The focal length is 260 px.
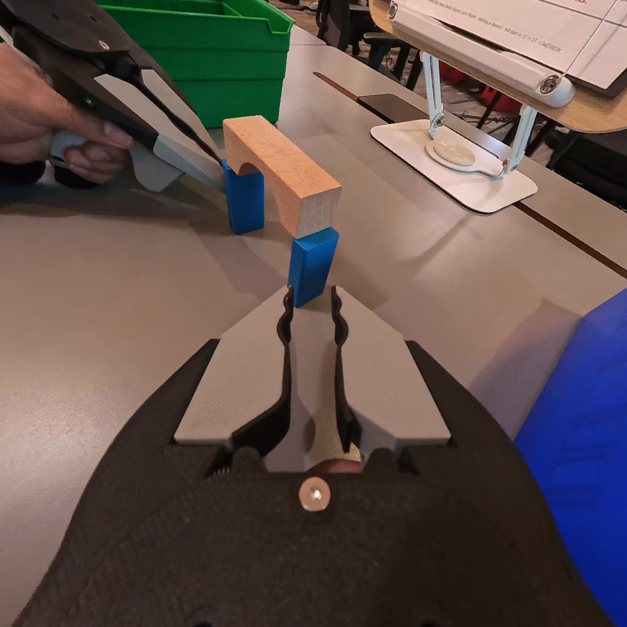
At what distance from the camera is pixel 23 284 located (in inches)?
7.20

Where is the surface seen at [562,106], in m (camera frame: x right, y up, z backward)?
(0.211, 0.175, -0.222)

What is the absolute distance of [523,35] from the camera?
0.740 feet

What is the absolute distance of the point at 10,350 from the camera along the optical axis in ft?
0.521

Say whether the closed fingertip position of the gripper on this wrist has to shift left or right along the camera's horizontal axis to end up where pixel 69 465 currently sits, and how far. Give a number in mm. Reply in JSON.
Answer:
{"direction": "left", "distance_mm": 123}

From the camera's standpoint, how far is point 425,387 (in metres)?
0.076

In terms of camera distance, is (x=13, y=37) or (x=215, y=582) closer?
(x=215, y=582)

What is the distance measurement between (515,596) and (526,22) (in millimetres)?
374

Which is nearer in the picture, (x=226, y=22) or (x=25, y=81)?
(x=25, y=81)

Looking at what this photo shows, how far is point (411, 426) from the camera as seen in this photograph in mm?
66

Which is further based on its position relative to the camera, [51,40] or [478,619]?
[51,40]

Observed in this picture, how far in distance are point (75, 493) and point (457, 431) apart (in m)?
0.174

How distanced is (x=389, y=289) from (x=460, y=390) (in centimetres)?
16.6

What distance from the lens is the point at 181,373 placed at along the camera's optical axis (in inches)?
3.16

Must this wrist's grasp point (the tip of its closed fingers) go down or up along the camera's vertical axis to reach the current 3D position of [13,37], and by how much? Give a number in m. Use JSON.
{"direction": "up", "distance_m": 0.136}

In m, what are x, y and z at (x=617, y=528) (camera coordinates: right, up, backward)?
(0.096, -0.068, -0.083)

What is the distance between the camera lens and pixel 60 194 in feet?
0.772

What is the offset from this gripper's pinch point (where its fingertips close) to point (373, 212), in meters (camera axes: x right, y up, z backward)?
(0.067, 0.099, -0.143)

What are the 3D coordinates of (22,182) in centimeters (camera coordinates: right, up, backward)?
(-25.6, 11.5, -23.1)

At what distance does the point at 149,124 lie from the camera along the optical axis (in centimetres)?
17.6

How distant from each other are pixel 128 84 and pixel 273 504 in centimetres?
25.9

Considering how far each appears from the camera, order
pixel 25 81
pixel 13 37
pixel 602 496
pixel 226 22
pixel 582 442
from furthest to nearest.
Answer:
pixel 226 22
pixel 25 81
pixel 13 37
pixel 582 442
pixel 602 496

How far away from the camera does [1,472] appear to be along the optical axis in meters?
0.128

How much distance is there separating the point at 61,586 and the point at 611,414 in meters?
0.193

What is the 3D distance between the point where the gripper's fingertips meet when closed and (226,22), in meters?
0.307

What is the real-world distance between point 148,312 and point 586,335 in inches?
13.26

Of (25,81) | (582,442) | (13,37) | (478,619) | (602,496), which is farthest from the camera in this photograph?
(25,81)
